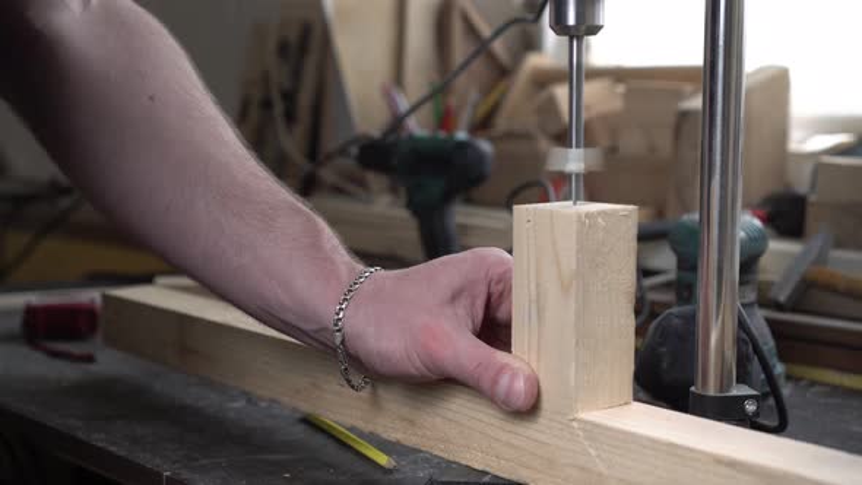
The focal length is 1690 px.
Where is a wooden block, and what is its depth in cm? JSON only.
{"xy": [576, 303], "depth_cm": 88.1}
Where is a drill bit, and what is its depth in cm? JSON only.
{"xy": [576, 108], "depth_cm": 91.5}
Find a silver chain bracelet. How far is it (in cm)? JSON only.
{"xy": [341, 330], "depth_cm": 97.0}
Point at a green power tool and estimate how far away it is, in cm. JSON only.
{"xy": [681, 320], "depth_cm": 102.8}
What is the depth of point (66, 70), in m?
1.04
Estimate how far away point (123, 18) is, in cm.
108.2
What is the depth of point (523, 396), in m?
0.90
